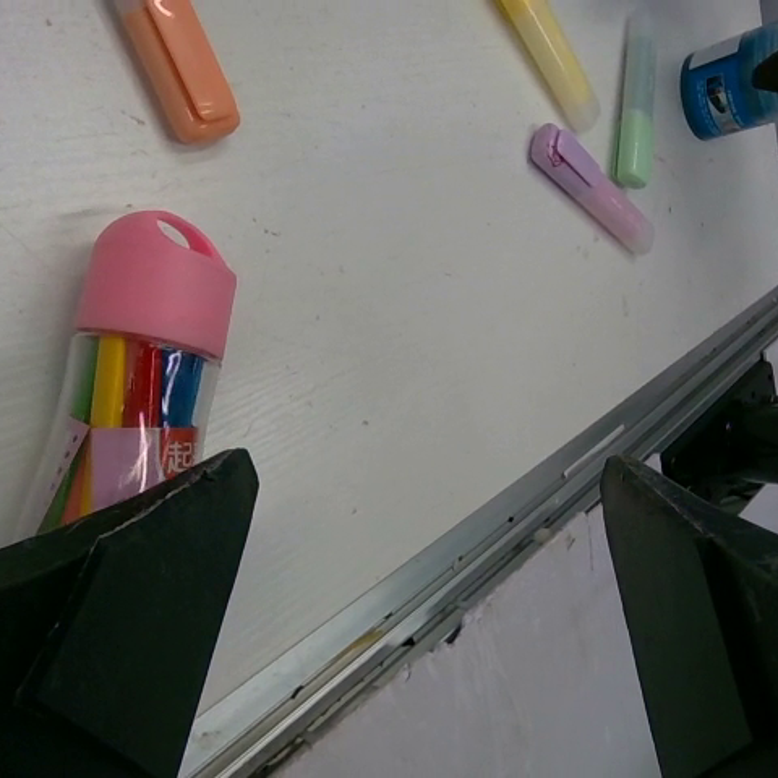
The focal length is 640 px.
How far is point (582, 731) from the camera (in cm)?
39.3
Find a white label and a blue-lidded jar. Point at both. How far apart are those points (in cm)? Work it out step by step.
White label: at (728, 47), depth ~ 44.2 cm
Blue-lidded jar: at (722, 98), depth ~ 44.7 cm
Offset in the image plane ~ 3.3 cm
Depth offset = 44.7 - 44.2 = 0.5 cm
Total distance = sqrt(offset in the image plane**2 + depth offset**2) = sqrt(3.3**2 + 0.5**2) = 3.3 cm
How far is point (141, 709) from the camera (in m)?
0.10
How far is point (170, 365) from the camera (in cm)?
18.1
